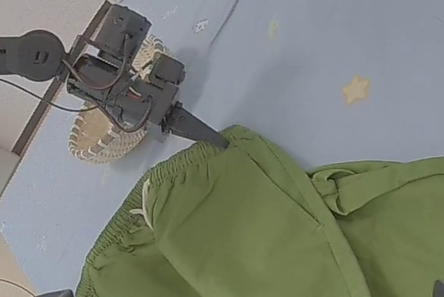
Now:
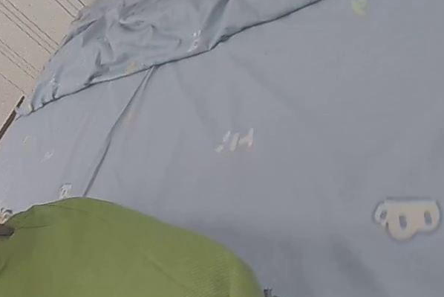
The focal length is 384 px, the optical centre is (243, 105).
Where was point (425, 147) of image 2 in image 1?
out of view
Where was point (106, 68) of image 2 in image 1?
out of view
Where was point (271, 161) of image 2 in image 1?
out of view
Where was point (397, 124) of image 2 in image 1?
out of view
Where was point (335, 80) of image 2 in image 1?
out of view
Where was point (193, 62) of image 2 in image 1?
out of view
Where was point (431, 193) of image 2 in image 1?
out of view
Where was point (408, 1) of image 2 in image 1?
out of view
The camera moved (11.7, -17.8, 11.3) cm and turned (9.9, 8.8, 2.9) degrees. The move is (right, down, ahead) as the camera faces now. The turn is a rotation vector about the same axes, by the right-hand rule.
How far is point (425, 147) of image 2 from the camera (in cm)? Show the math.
In image 1: out of view, so can't triangulate
Estimated depth ~ 30.0 cm
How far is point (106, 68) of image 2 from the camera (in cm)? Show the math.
In image 1: out of view, so can't triangulate
Estimated depth ~ 89.6 cm
